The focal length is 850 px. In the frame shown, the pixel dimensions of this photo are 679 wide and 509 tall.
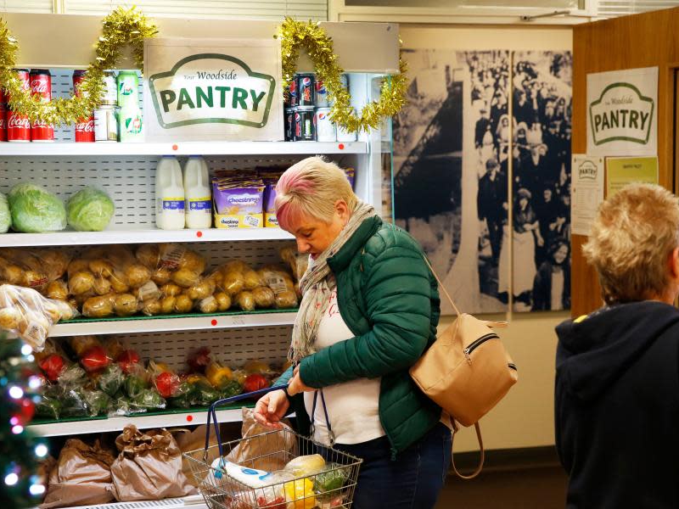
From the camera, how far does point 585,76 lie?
12.5 feet

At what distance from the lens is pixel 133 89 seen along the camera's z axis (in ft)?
12.8

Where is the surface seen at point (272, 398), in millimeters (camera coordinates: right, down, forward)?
(-206, 438, 2597)

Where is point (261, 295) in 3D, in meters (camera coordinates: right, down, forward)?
(-0.38, 0.20, 4.19)

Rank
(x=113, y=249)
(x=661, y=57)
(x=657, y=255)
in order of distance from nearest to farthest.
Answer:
(x=657, y=255)
(x=661, y=57)
(x=113, y=249)

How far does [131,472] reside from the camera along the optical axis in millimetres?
3921

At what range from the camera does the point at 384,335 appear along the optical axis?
2368 millimetres

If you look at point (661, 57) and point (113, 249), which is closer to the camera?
point (661, 57)

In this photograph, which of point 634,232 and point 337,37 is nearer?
point 634,232

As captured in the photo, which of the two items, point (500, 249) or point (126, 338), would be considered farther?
point (500, 249)

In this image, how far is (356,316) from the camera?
2.48 meters

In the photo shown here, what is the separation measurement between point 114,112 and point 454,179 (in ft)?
6.96

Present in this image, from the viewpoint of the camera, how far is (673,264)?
1.80 meters

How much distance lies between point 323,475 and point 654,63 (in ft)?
7.38

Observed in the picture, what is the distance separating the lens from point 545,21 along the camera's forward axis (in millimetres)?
5070

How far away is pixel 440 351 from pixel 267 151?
1.77 m

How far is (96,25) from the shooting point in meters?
3.60

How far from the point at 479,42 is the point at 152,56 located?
7.17 feet

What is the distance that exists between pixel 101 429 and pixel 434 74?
8.96 ft

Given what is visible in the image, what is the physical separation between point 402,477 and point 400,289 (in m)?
0.56

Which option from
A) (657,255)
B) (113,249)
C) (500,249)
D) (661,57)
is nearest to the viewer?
(657,255)

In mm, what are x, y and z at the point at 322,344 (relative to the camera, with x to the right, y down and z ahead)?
(-49, 270, 2547)

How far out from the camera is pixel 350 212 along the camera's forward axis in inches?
101
